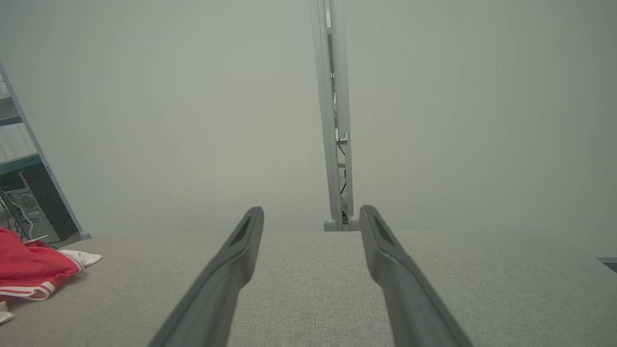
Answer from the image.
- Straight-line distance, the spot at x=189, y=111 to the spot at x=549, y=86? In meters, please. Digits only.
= 0.898
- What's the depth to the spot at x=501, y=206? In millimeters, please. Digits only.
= 645
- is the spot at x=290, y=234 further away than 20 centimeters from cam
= Yes
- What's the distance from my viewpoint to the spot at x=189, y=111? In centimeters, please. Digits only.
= 66.5
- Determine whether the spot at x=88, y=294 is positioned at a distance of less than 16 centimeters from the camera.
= No
